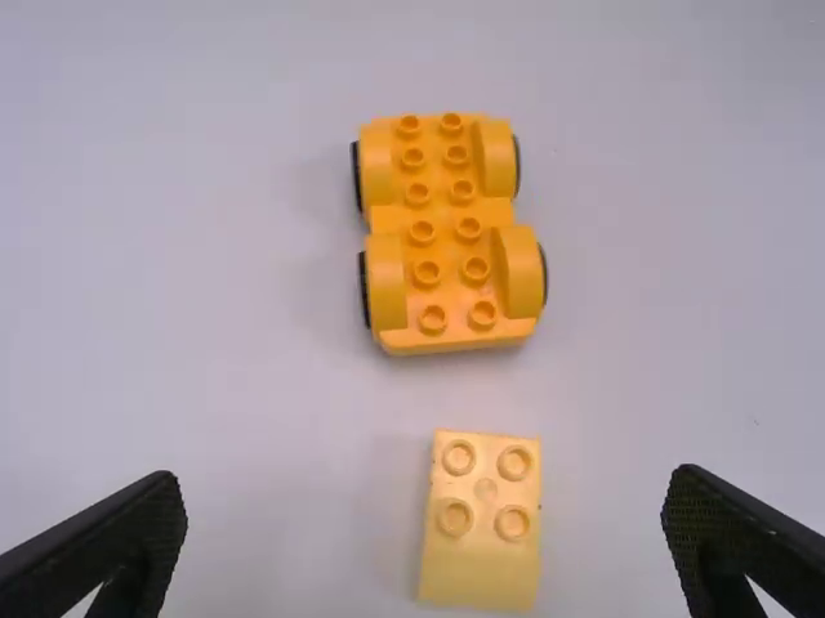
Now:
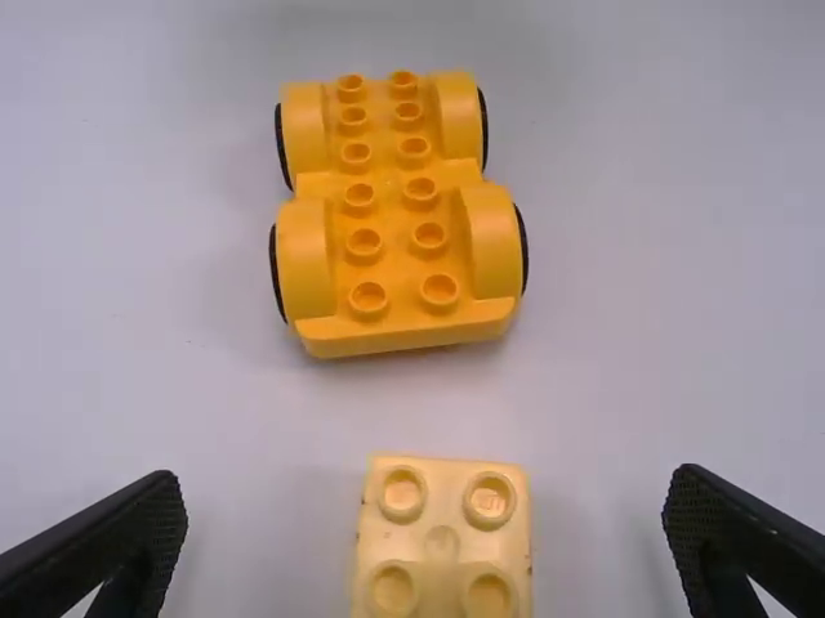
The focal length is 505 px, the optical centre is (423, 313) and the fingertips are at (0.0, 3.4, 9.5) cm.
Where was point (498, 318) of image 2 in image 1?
[524, 333]
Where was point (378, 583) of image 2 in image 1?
[445, 513]
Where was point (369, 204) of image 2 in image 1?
[430, 239]
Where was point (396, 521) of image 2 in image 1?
[455, 474]
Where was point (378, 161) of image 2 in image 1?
[434, 198]
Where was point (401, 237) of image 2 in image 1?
[454, 268]
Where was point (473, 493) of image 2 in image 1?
[505, 458]
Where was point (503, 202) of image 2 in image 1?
[530, 242]
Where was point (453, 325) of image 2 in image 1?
[492, 337]
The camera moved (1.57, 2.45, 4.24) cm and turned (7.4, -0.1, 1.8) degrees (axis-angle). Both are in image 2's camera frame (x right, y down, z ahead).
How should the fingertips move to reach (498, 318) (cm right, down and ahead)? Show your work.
In image 1: (524, 333)
Lens distortion: small
With the camera's turn undone = (524, 333) rotated by (-7.4, 0.1, -1.8) degrees = (528, 396)
Parallax in y = 396 - 318 = 78 px
Pixels from centre = 396 - 313 = 83 px
Depth = (focal length × move down - pixels from centre × move ahead) / parallax = (505 × 2.45 - 83 × 4.24) / 78 = (1237.25 - 351.92) / 78 = 885.33 / 78 = 11.4 cm
Right of the camera = (x - centre x) × depth / focal length = (498 - 423) × 11.4 / 505 = 1.7 cm
Down from the camera = (y - centre y) × depth / focal length = (318 - 313) × 11.4 / 505 = 0.1 cm
From the fingertips = (right, down, depth) - fingertips = (1.7, 0.1, 11.4) - (0.0, 3.4, 9.5) = (1.7, -3.3, 1.9) cm
Between the fingers? no
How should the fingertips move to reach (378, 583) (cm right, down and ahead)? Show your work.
In image 1: (445, 513)
Lens distortion: small
With the camera's turn undone = (445, 513) rotated by (-7.4, 0.1, -1.8) degrees = (455, 592)
Parallax in x = 455 - 378 = 77 px
Pixels from centre = 455 - 423 = 32 px
Depth = (focal length × move right - pixels from centre × move ahead) / parallax = (505 × 1.57 - 32 × 4.24) / 77 = (792.85 - 135.68) / 77 = 657.17 / 77 = 8.5 cm
Right of the camera = (x - centre x) × depth / focal length = (378 - 423) × 8.5 / 505 = -0.8 cm
Down from the camera = (y - centre y) × depth / focal length = (583 - 313) × 8.5 / 505 = 4.5 cm
From the fingertips = (right, down, depth) - fingertips = (-0.8, 4.5, 8.5) - (0.0, 3.4, 9.5) = (-0.8, 1.1, -1.0) cm
Between the fingers? yes
